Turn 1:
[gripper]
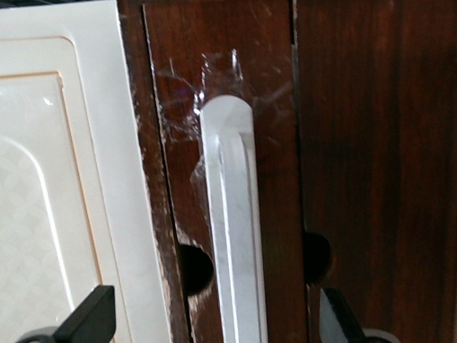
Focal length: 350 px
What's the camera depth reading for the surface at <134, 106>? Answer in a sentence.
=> I'd say 202 mm.
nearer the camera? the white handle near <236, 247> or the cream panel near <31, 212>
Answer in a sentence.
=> The nearer one is the white handle.
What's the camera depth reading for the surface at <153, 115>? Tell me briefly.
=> About 204 mm from the camera.
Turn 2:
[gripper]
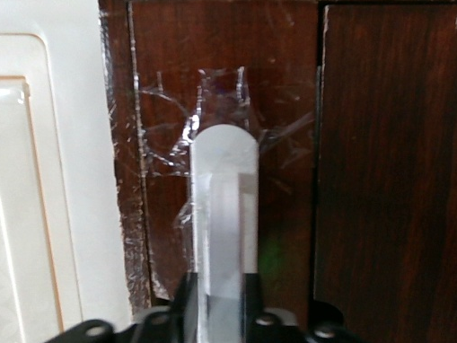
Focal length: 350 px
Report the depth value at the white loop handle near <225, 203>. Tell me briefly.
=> Depth: 140 mm.
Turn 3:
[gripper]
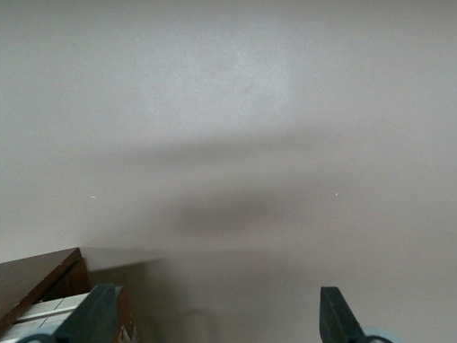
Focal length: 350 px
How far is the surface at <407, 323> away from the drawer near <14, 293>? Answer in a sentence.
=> It's about 531 mm.
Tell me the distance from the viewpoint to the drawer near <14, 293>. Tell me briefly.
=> Estimated at 385 mm.
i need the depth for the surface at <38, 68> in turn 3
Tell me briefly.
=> Maybe 449 mm.
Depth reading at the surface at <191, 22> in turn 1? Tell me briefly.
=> Roughly 189 mm.
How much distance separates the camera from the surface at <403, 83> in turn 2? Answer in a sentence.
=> It's roughly 150 mm from the lens.
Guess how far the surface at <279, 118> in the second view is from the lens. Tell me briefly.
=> Around 156 mm.
